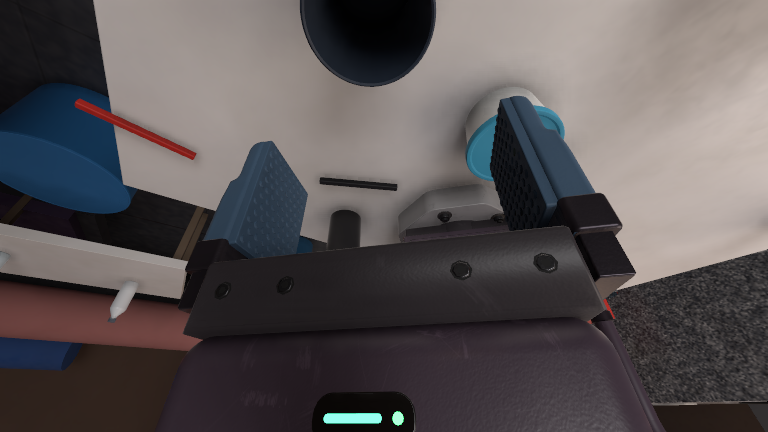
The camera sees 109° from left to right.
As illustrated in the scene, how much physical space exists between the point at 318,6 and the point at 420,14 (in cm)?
8.1

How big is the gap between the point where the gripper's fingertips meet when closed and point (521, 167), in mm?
59

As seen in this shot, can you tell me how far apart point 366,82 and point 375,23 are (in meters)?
0.108

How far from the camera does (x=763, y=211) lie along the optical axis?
1.865ft

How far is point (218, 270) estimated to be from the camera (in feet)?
0.251

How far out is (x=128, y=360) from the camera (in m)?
2.128

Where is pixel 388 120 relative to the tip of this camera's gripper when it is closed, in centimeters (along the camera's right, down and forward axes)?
(0.5, -10.4, 25.3)

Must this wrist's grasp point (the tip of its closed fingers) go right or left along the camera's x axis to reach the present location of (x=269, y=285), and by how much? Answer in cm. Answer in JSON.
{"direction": "left", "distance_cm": 3.1}

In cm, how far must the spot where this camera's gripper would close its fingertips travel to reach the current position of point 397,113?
26.9

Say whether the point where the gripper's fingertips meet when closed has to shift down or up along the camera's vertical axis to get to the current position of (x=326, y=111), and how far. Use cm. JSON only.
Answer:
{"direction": "up", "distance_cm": 11.1}

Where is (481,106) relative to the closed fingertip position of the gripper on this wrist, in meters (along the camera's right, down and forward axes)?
(0.121, -0.109, 0.218)

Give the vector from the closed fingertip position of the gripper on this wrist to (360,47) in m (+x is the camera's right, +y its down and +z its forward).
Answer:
(-0.023, -0.125, 0.122)

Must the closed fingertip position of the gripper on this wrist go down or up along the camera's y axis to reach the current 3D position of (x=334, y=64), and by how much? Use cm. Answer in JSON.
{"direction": "up", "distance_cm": 9.0}

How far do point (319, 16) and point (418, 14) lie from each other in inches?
3.15

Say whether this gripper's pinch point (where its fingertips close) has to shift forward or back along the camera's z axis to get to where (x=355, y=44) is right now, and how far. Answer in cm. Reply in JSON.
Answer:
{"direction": "forward", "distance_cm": 12.2}

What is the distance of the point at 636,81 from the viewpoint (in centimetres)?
34.0

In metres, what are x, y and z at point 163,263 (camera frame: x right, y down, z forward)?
(-0.930, 0.200, 1.162)

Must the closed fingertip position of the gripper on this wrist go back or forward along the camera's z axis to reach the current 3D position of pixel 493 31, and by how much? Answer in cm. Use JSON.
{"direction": "forward", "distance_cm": 16.5}

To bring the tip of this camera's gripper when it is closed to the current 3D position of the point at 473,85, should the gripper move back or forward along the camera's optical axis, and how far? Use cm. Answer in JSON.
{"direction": "forward", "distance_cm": 21.3}

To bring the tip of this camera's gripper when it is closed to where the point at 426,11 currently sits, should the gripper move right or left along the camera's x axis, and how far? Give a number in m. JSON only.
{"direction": "right", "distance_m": 0.030}
